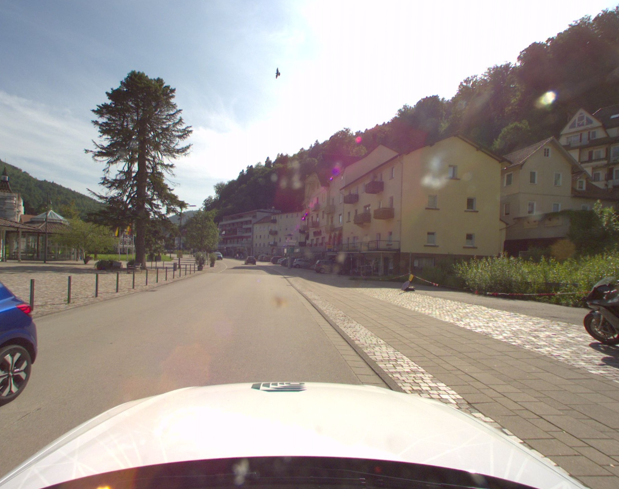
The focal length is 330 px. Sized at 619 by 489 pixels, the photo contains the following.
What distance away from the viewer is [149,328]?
683 centimetres

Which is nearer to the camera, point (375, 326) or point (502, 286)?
point (375, 326)

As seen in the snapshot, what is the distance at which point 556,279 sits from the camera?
1539 centimetres

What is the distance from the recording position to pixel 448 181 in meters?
35.4

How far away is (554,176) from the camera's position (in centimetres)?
4214

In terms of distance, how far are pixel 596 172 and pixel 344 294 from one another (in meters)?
56.5

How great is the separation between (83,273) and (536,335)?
2435 centimetres

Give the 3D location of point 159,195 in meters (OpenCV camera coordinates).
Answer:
(-13.47, -4.35, 27.87)

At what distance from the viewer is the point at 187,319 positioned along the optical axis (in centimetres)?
813

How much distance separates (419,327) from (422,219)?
1120 inches

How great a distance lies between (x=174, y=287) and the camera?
659 inches

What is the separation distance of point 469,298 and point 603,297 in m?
8.55

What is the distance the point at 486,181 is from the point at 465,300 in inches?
1084

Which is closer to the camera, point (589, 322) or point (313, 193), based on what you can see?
point (589, 322)

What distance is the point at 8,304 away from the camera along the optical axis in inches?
129

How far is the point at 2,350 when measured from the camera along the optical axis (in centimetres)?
306

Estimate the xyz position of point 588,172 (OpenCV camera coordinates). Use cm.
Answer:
(4021, -1025, 5301)

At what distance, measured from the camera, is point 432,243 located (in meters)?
34.9

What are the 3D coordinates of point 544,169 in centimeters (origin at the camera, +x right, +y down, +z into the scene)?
(2695, -848, 4175)

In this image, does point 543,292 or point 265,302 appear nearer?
point 265,302

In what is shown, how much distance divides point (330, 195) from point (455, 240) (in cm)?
2708

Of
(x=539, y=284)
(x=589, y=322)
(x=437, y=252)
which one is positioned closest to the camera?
(x=589, y=322)

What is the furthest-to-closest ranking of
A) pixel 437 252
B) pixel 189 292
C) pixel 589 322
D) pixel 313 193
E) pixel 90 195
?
pixel 313 193 > pixel 437 252 > pixel 90 195 > pixel 189 292 > pixel 589 322
